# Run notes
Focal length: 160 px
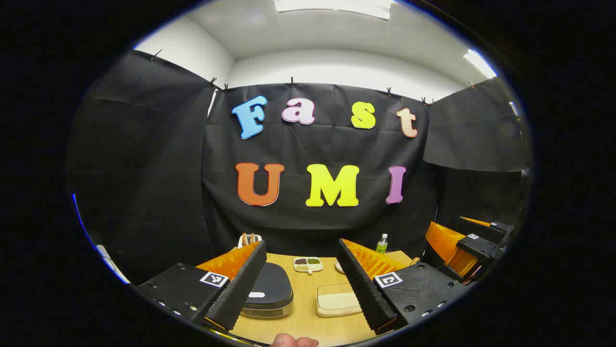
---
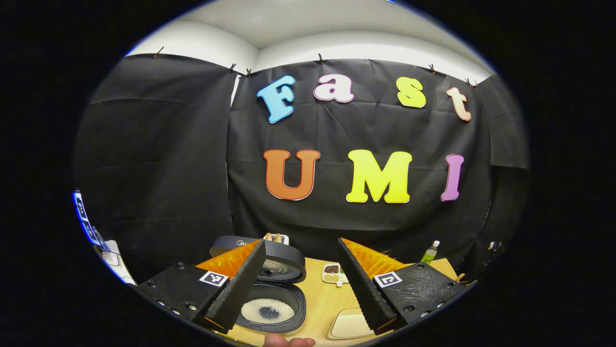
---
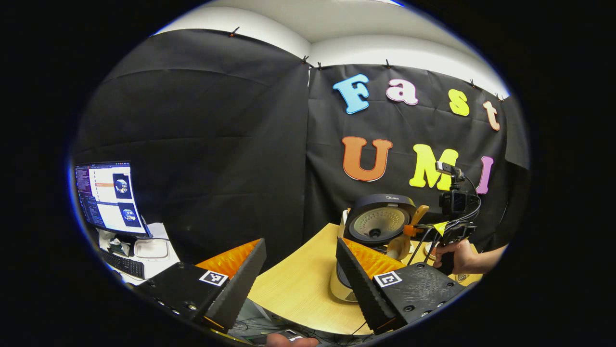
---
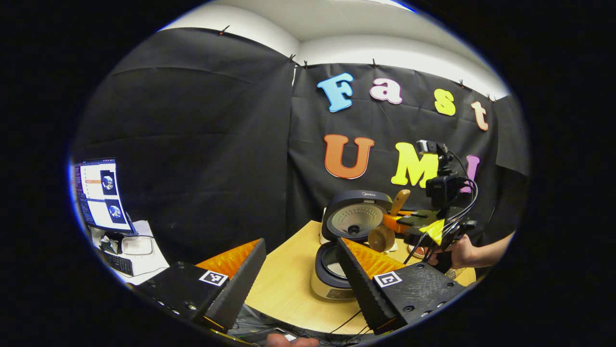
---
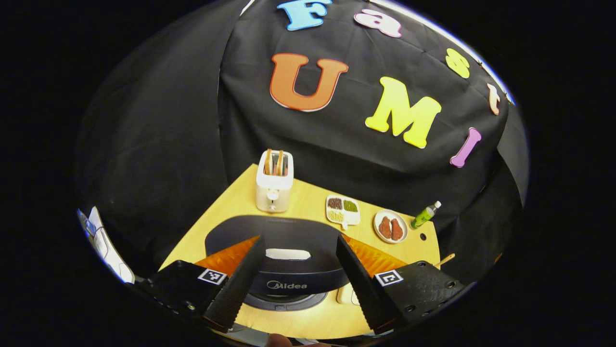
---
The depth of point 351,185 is 75.2 centimetres.
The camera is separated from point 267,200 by 46.3 centimetres.
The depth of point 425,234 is 54.5 centimetres.
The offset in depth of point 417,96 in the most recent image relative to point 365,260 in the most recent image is 35.0 centimetres.
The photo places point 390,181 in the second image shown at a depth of 67.3 centimetres.
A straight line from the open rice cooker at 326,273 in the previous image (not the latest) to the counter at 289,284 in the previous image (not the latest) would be 17.3 centimetres long.
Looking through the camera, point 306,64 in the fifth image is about 47.9 centimetres away.
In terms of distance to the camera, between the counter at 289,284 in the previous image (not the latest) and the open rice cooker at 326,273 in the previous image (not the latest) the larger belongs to the counter.
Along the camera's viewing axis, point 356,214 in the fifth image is 57.5 centimetres out.
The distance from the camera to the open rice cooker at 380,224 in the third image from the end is 41.9 centimetres.
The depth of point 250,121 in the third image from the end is 72.3 centimetres.
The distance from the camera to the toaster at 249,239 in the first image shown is 69.9 centimetres.
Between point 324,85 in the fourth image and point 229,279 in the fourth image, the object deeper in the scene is point 324,85 in the fourth image.
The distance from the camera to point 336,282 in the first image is 52.2 centimetres.
